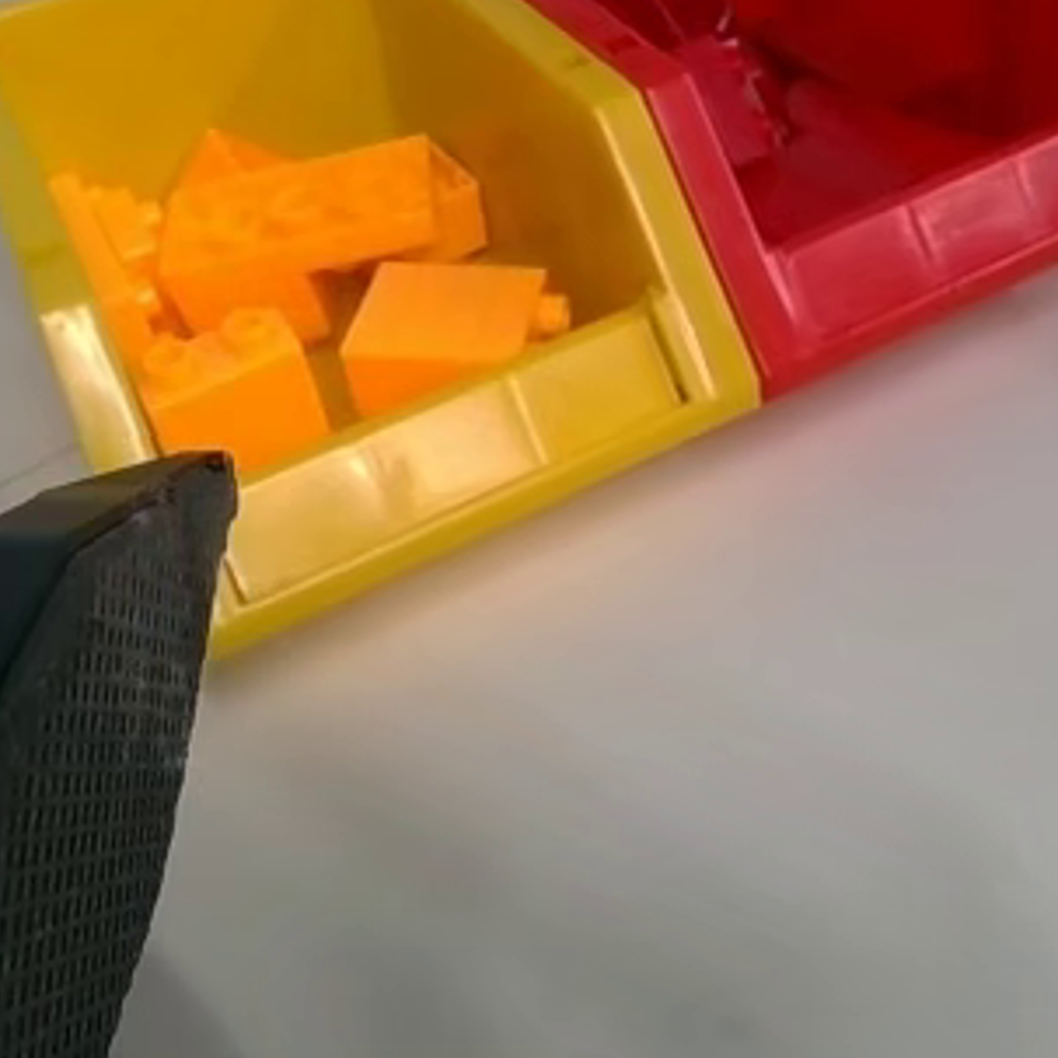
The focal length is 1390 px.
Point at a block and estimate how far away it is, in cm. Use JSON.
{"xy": [441, 326], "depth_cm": 28.0}
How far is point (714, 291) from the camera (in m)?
0.267
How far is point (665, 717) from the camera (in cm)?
24.0
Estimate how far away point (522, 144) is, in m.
0.295
